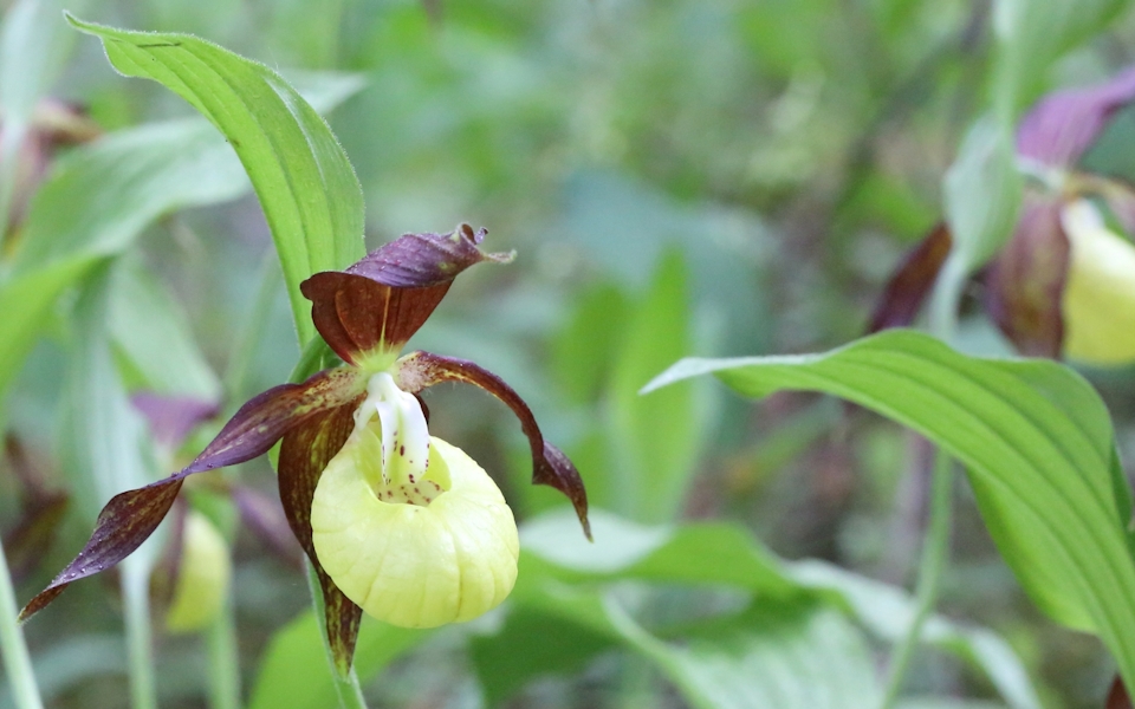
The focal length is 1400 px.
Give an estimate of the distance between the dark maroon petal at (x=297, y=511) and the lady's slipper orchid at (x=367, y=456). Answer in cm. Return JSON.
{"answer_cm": 1.3}
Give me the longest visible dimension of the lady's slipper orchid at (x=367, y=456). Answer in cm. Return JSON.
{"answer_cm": 8.6}
